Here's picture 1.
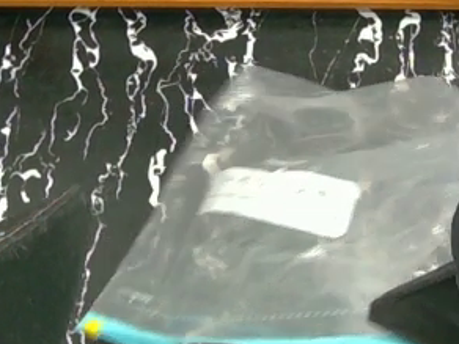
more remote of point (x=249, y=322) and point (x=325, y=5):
point (x=325, y=5)
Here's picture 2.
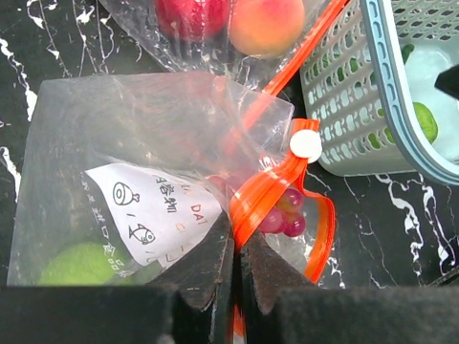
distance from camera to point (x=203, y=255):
4 inches
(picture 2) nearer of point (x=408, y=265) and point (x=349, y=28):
point (x=349, y=28)
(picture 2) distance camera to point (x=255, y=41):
14 inches
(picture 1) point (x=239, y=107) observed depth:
22 inches
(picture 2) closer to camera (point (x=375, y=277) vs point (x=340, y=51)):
point (x=340, y=51)
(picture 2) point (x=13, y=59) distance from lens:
14 inches
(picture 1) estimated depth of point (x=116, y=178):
21 inches
